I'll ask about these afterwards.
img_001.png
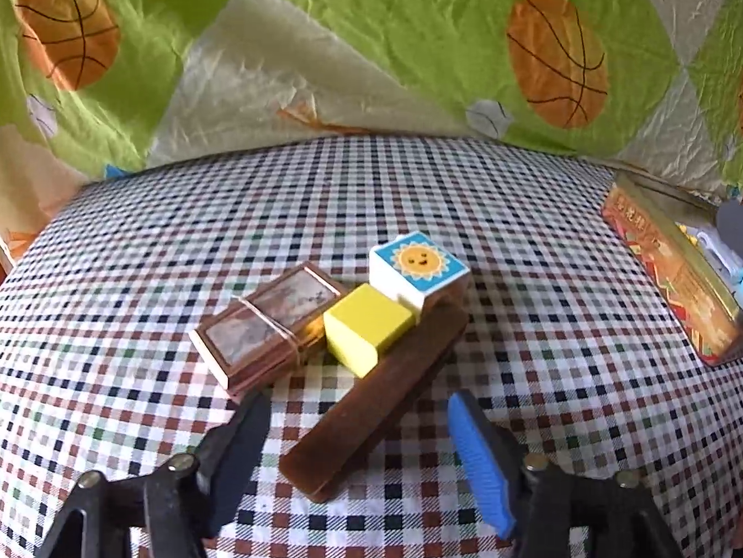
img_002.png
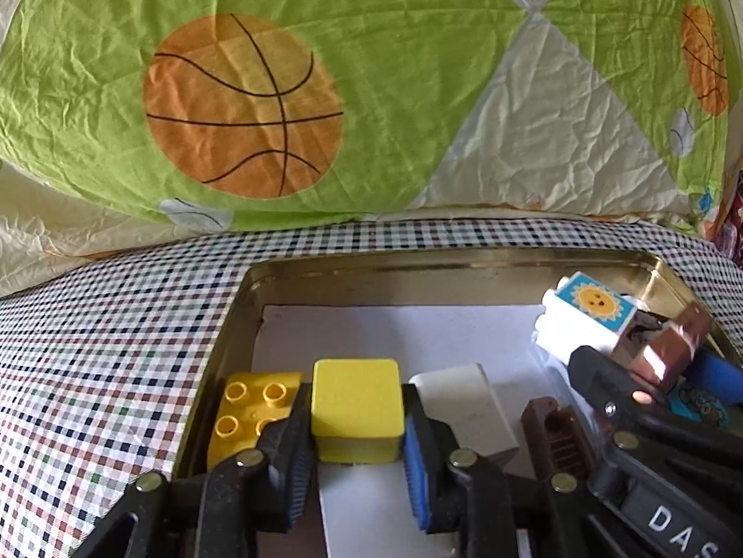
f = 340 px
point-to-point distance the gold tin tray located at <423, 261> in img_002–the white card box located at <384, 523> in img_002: 137mm.
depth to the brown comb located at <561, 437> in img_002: 123mm.
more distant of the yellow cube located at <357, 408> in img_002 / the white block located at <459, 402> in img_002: The white block.
